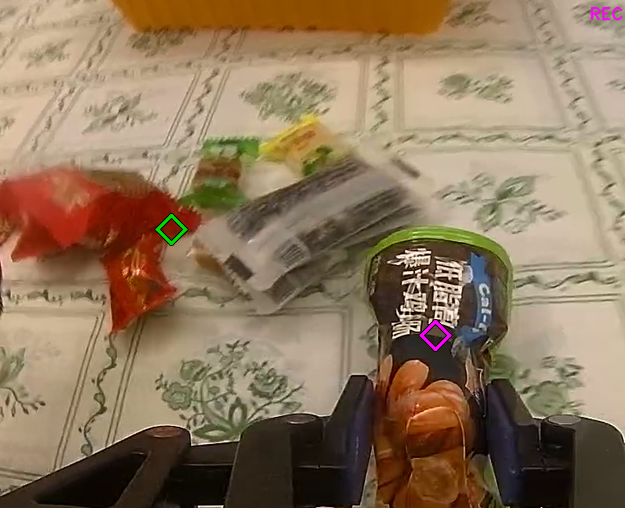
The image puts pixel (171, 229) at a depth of 25 centimeters.
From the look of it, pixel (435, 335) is 14 centimeters from the camera.
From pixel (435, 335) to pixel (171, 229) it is 14 centimeters.
